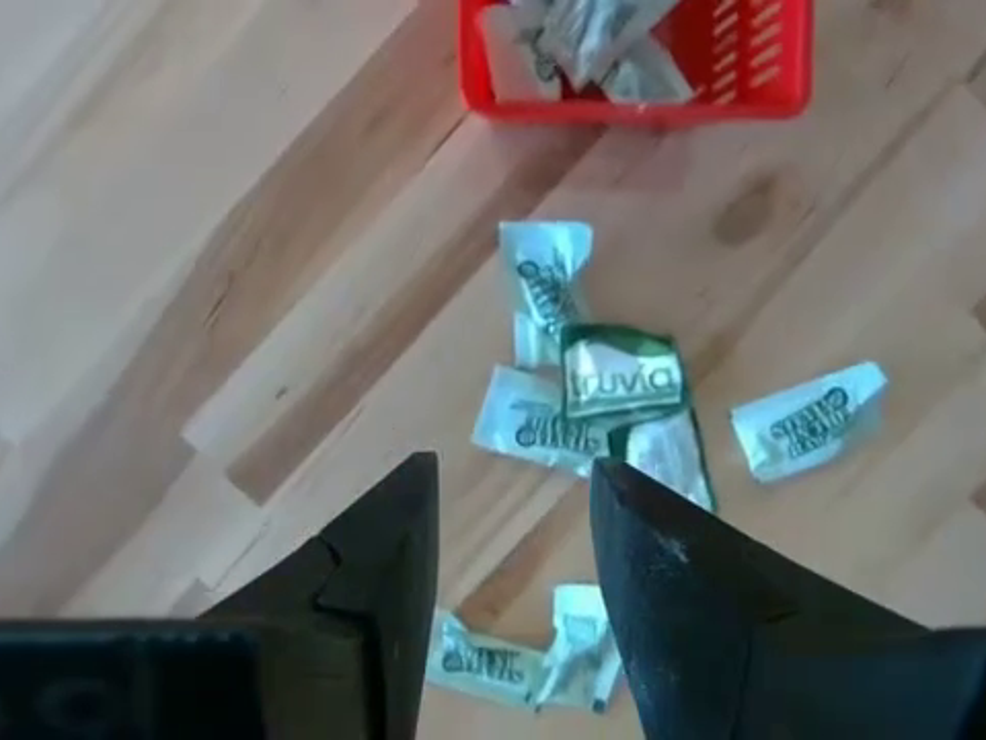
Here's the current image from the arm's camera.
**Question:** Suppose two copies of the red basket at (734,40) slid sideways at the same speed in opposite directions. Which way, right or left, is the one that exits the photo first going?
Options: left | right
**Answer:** right

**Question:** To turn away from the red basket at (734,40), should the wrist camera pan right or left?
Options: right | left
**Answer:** left

